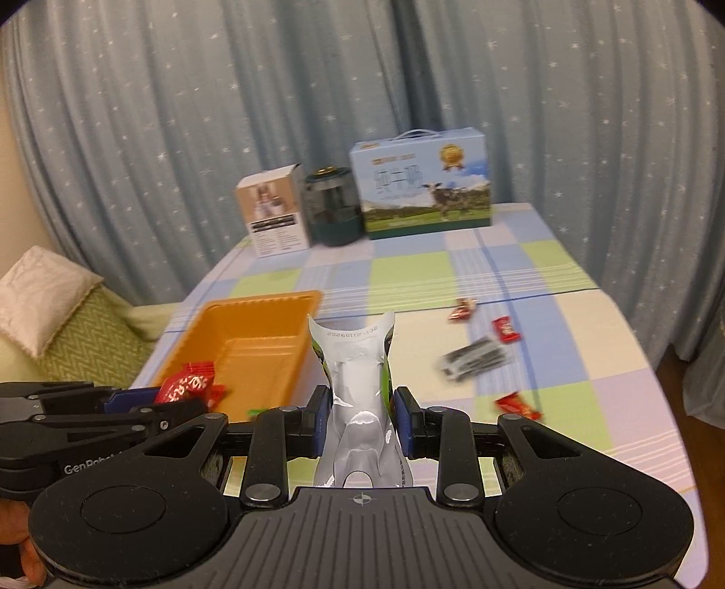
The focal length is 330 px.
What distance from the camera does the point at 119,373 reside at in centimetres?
98.5

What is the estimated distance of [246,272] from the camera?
746mm

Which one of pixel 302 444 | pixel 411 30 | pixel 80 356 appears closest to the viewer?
pixel 302 444

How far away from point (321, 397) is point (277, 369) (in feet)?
1.221

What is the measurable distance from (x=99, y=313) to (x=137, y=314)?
0.574 ft

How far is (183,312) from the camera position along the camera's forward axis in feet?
2.164

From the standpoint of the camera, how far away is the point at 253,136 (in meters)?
0.820

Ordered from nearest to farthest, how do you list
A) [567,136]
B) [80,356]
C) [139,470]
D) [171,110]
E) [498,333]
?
1. [139,470]
2. [498,333]
3. [567,136]
4. [171,110]
5. [80,356]

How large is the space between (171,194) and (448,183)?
85.3cm

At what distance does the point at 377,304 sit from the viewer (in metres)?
0.547

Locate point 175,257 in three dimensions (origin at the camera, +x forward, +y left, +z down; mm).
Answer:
(1146, 710, -216)

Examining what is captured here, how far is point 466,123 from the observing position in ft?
2.367

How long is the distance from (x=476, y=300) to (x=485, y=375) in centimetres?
14.8

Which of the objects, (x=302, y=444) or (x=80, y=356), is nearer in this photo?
(x=302, y=444)

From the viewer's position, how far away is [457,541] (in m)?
0.044

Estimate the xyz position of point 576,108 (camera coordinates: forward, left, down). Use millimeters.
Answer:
(624, -552, -528)

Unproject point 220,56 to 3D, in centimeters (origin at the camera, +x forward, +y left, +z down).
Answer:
(66.6, 38.4, -69.9)

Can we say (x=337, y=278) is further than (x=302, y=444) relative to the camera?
Yes

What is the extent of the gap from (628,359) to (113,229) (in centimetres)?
160.9

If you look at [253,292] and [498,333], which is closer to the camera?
[498,333]

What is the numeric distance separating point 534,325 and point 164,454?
0.464 metres

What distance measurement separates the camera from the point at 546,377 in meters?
0.360

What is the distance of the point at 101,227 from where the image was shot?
105.7cm
